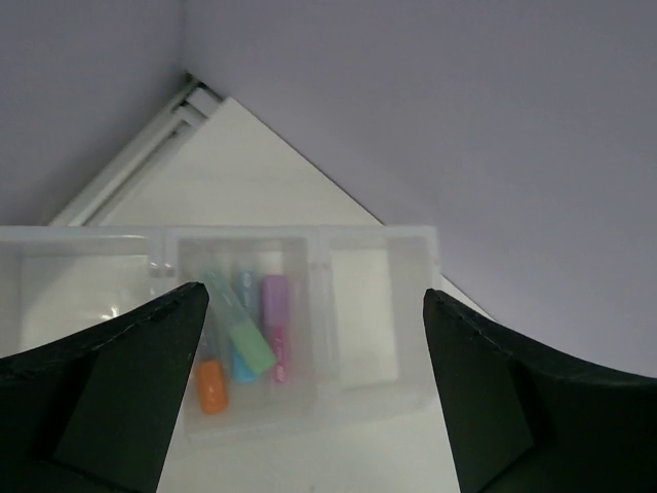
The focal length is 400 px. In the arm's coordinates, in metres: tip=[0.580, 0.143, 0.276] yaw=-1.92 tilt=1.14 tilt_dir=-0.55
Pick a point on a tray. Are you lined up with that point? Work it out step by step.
Tray: at (361, 308)
Where the gripper would land, going straight down: (220, 320)
Error right in the image: about 0.144 m
Error up in the image: about 0.015 m
Image right, in the arm's axes = (cos(yaw), sin(yaw)) = (cos(-1.92), sin(-1.92)) = (-0.342, -0.940)
Image up, in the arm's axes = (-sin(yaw), cos(yaw)) = (0.940, -0.342)
Move = error right * image right + error up * image up = 0.144 * (-0.342, -0.940) + 0.015 * (0.940, -0.342) = (-0.035, -0.140) m
New position = tip + move = (0.580, 0.143) + (-0.035, -0.140) = (0.545, 0.003) m
Length of the move = sqrt((-0.035)^2 + (-0.140)^2) = 0.144 m
Lined up (within 0.02 m)? 0.144 >= 0.02, so no
